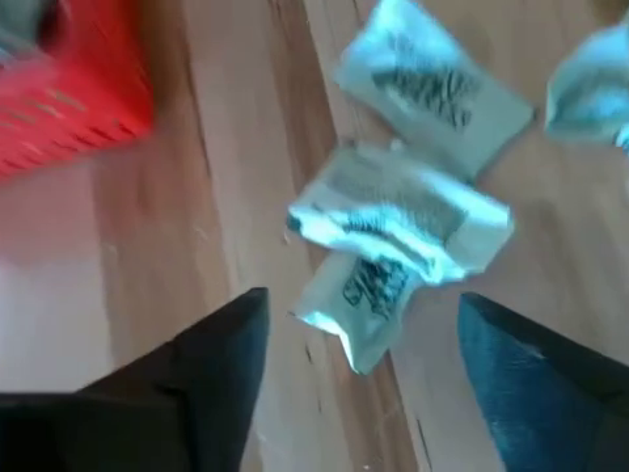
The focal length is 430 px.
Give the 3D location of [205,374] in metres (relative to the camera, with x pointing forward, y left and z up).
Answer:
(0.068, 0.017, -0.022)

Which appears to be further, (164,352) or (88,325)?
(88,325)

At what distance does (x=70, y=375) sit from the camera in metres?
0.143

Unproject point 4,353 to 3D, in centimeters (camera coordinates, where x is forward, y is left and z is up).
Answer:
(14.9, 10.7, -4.0)

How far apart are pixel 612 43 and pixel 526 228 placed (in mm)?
57

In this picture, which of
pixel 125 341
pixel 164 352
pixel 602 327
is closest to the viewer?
pixel 164 352

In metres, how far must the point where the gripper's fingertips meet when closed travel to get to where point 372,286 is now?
0.016

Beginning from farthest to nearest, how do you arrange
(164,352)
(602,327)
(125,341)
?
(125,341) > (602,327) > (164,352)

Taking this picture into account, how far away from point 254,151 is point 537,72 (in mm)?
96

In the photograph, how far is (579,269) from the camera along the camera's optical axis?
0.119 meters

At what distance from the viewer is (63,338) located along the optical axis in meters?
0.146

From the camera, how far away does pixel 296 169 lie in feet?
0.465

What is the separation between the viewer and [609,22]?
5.15 inches

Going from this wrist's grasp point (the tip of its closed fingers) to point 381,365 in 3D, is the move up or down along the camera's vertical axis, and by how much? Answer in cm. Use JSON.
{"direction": "down", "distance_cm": 1.8}

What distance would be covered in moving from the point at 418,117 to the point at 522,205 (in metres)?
0.042

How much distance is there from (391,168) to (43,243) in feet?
0.409

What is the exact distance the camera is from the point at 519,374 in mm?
80

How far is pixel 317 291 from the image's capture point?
0.402 ft

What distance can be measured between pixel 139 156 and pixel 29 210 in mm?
46

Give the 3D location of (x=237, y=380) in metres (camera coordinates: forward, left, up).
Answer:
(0.083, 0.015, -0.028)

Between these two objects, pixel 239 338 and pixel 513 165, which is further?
pixel 513 165

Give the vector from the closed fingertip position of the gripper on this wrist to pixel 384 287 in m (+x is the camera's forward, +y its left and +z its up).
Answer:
(0.016, -0.006, 0.005)

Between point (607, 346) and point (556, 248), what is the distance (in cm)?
3.0

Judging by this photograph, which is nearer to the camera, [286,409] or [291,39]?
[286,409]

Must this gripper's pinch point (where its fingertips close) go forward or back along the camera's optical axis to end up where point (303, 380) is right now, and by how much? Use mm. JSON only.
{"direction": "forward", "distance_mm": 19}

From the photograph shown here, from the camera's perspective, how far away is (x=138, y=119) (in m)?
0.140

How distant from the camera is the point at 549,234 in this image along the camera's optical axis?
0.123 metres
